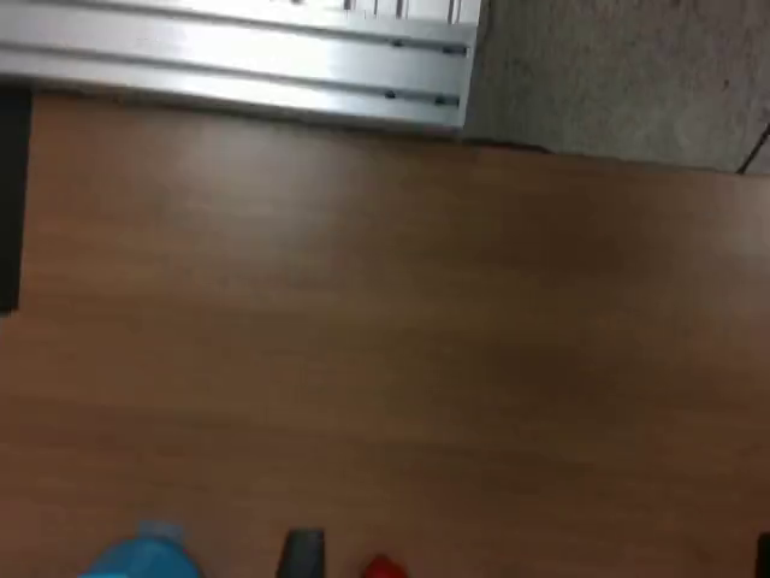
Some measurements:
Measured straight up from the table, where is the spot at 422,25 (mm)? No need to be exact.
65 mm
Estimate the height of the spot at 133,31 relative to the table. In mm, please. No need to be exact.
63 mm
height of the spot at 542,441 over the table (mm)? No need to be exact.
0 mm
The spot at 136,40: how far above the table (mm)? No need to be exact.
63 mm
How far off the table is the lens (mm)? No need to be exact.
501 mm
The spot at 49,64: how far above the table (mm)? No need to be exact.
56 mm
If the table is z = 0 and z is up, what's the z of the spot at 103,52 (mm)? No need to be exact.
61 mm
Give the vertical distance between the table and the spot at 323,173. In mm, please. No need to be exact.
0 mm
